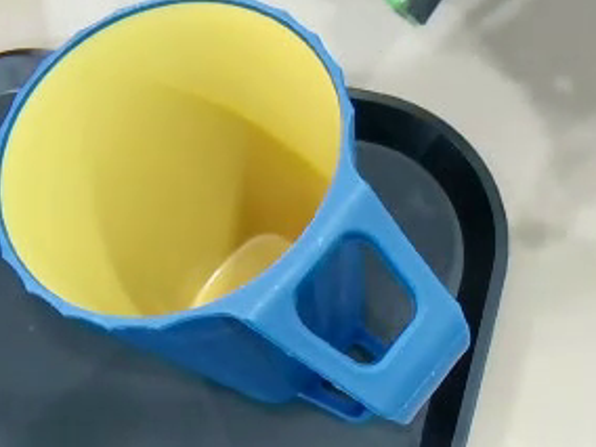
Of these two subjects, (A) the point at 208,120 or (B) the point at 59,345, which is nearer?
(A) the point at 208,120

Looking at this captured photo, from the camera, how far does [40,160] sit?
0.17 m

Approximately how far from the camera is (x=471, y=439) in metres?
0.23

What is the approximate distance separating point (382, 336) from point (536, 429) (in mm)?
59

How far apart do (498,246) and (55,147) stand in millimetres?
142

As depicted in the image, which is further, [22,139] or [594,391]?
[594,391]

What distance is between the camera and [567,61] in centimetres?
28.4

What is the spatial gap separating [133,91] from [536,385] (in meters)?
0.15

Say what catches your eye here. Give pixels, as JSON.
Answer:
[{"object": "mug", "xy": [217, 217]}]

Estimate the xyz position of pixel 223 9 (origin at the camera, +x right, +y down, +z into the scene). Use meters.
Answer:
(-0.017, -0.047, 0.161)

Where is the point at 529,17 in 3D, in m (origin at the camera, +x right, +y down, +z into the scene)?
(0.092, -0.086, 0.295)

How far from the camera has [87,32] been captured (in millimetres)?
164

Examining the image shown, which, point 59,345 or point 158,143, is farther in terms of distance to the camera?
point 59,345

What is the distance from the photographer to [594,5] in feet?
0.96

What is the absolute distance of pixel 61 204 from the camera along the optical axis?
6.88 inches

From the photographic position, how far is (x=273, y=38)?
16.1 cm

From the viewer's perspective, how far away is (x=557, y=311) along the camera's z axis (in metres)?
0.24
